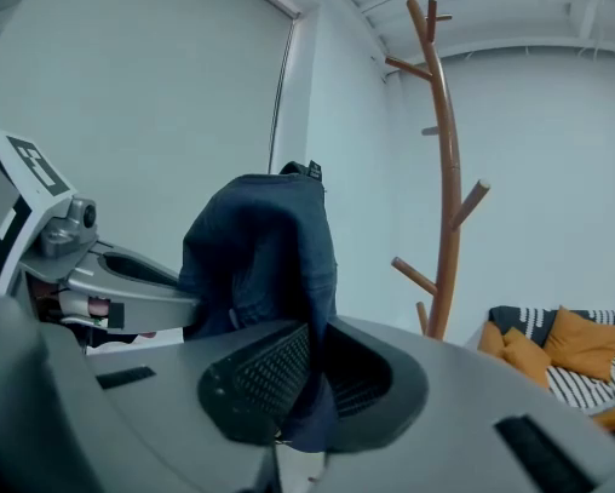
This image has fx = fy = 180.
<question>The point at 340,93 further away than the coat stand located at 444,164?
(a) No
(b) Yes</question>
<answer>b</answer>
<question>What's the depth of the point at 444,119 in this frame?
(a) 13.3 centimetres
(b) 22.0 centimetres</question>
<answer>b</answer>
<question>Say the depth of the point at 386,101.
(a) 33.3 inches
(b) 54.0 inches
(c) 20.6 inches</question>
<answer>b</answer>
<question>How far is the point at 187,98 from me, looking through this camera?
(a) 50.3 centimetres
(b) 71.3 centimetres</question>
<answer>a</answer>
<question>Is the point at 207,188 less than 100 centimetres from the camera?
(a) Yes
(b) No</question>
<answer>a</answer>
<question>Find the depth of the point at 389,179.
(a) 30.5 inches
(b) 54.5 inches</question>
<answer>b</answer>
